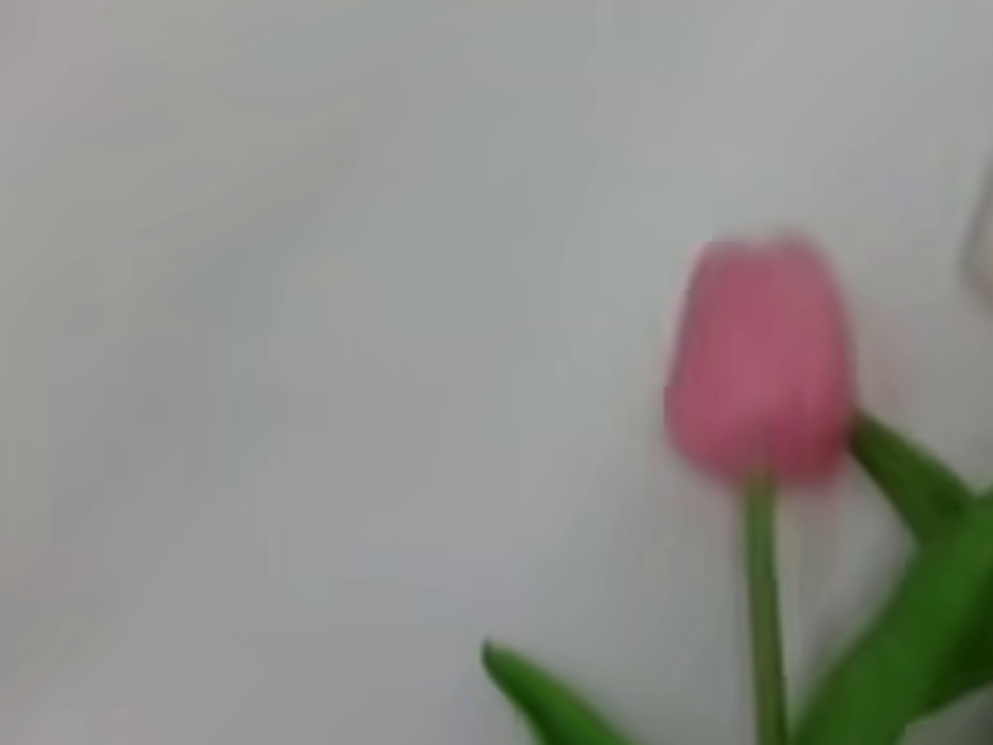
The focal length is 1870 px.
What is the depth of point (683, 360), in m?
0.33
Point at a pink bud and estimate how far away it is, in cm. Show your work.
Location: (759, 399)
Opposite edges: (759, 245), (759, 475)
Span in pixels = 475 − 245 = 230 px
True span ≈ 4.0 cm
Depth = focal length × true span / span in pixels = 1870 × 4.0 / 230 = 32.5 cm
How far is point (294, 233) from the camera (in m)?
0.40
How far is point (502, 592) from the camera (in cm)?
34.5
